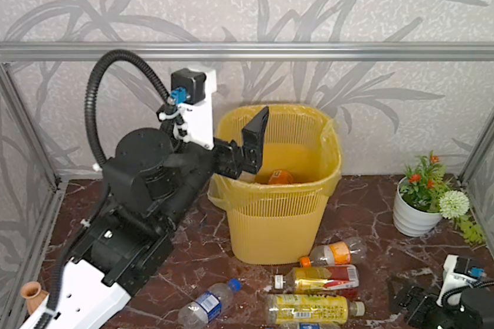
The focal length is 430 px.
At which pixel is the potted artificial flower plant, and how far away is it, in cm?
(427, 194), 100.0 cm
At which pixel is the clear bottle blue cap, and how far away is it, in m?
(206, 307), 0.916 m
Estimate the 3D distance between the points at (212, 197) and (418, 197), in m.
0.504
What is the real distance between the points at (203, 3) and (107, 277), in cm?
68.8
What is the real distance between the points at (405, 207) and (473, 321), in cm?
44.2
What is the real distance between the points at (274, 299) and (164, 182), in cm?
54.0
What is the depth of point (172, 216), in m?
0.490
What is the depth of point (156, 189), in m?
0.446
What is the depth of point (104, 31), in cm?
94.4
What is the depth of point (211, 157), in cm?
52.6
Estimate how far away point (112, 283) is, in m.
0.441
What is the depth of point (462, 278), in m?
0.714
